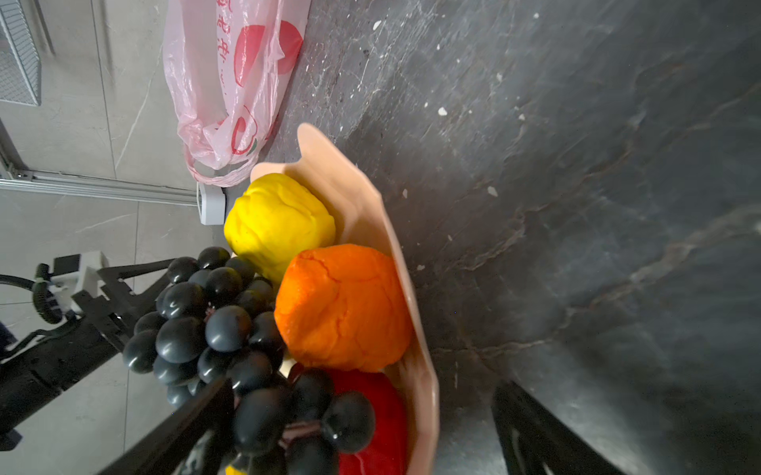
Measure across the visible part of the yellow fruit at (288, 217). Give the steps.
Physical size ≈ 5.6 cm
Edges: (248, 260), (312, 193)
Size in pixels = sqrt((312 - 248)^2 + (260 - 193)^2) = 93 px
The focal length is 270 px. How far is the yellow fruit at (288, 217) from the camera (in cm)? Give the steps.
Distance from the camera = focal length * physical size / size in pixels = 270 * 5.6 / 93 = 16.3 cm
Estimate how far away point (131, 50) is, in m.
0.497
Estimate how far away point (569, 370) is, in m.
0.107
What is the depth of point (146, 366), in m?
0.127
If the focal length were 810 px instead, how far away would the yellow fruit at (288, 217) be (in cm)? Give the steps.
Distance from the camera = focal length * physical size / size in pixels = 810 * 5.6 / 93 = 48.8 cm
